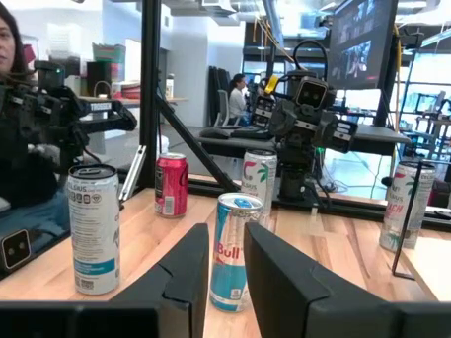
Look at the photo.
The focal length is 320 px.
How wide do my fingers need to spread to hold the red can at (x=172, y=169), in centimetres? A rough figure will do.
Roughly 6 cm.
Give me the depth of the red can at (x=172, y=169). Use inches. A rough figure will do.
The camera is 24 in from the red can at (x=172, y=169).
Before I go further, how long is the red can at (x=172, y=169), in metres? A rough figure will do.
Maybe 0.12 m.
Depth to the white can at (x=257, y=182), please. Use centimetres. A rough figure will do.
The white can at (x=257, y=182) sits about 54 cm away.
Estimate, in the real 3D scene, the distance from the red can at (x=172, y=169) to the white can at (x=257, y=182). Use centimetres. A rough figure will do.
The distance is about 16 cm.
